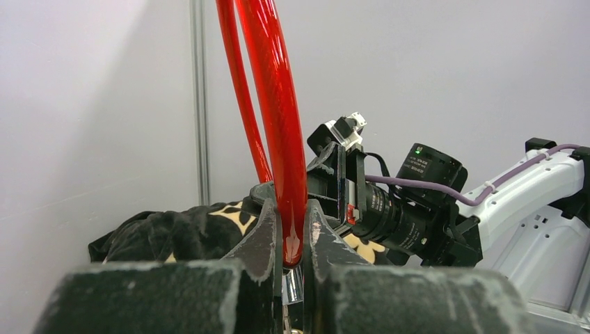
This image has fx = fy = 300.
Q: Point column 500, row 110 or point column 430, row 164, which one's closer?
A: point column 430, row 164
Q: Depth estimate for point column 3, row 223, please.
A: roughly 52.1 cm
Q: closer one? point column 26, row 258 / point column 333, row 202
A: point column 333, row 202
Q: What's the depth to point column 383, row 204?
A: roughly 30.7 cm
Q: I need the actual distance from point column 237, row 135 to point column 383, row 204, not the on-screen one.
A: roughly 68.7 cm
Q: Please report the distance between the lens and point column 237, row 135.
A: roughly 92.1 cm
